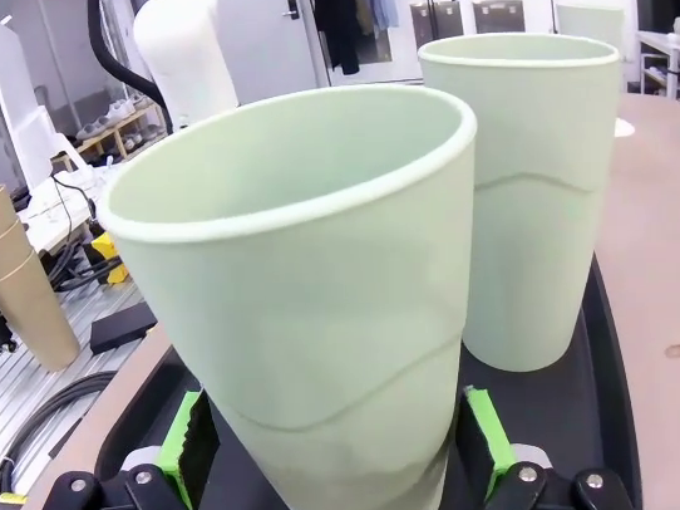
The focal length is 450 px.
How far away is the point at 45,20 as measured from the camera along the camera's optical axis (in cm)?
242.4

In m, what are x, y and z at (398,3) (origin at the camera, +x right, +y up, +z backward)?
(0.498, 2.119, -3.419)

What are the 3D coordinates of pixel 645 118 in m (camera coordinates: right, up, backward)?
(0.427, 0.195, -0.518)

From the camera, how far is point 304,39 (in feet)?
12.245

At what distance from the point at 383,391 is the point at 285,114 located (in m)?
0.083

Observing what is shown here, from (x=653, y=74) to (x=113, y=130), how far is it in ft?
11.724

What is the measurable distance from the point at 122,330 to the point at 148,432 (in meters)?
0.363

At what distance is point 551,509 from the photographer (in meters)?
0.083

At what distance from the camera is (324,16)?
11.652 feet

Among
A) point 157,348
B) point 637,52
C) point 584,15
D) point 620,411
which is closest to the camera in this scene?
point 620,411

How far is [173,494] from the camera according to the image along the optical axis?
0.085 metres

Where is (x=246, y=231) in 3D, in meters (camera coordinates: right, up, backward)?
(-0.014, 0.004, -0.069)

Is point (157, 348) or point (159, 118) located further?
point (159, 118)

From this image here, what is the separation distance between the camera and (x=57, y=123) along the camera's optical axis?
2716mm

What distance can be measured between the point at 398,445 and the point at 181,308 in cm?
6.5

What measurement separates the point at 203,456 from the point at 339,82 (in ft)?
13.509

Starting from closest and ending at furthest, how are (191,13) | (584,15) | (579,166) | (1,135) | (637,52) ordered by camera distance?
(579,166) → (584,15) → (191,13) → (1,135) → (637,52)

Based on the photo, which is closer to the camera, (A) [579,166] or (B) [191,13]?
(A) [579,166]

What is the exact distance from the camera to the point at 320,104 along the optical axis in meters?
0.127

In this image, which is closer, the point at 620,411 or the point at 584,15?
the point at 620,411

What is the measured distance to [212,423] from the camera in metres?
0.136

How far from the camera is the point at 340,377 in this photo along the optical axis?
8.9cm

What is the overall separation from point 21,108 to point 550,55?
997mm
